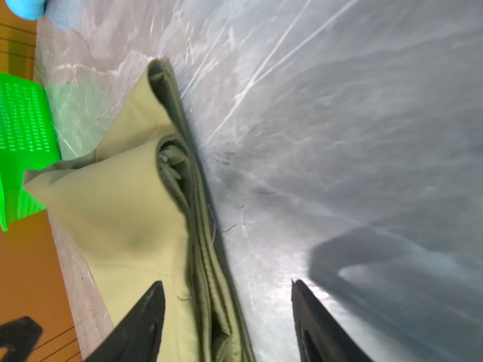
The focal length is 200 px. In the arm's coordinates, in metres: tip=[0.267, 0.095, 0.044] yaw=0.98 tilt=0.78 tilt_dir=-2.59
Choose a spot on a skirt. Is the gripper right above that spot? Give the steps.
Skirt: at (133, 204)
Spot straight below the gripper: (263, 260)
Error right in the image ≈ -0.083 m
Error up in the image ≈ 0.024 m
Image right, in the arm's axes = (cos(yaw), sin(yaw)) = (cos(0.98), sin(0.98)) = (0.557, 0.830)
Image up, in the arm's axes = (-sin(yaw), cos(yaw)) = (-0.830, 0.557)
Move = error right × image right + error up × image up = -0.083 × (0.557, 0.830) + 0.024 × (-0.830, 0.557) = (-0.066, -0.056) m
Target = tip + move = (0.267, 0.095) + (-0.066, -0.056) = (0.201, 0.039) m
Distance to move = √((-0.066)² + (-0.056)²) = 0.087 m
Lined up (within 0.02 m)? 0.087 ≥ 0.02, so no
